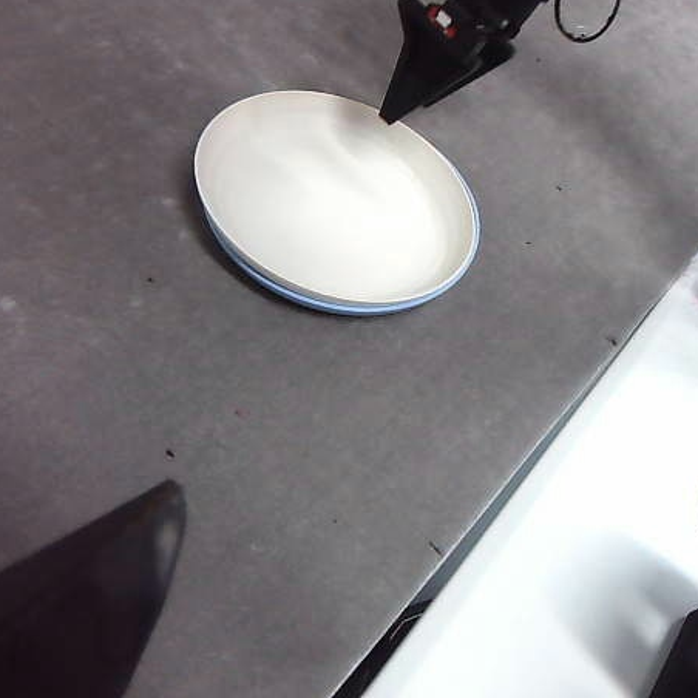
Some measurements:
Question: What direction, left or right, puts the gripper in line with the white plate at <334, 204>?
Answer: I'd say left.

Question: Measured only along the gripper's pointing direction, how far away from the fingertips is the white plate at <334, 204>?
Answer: 42.1 centimeters or so.

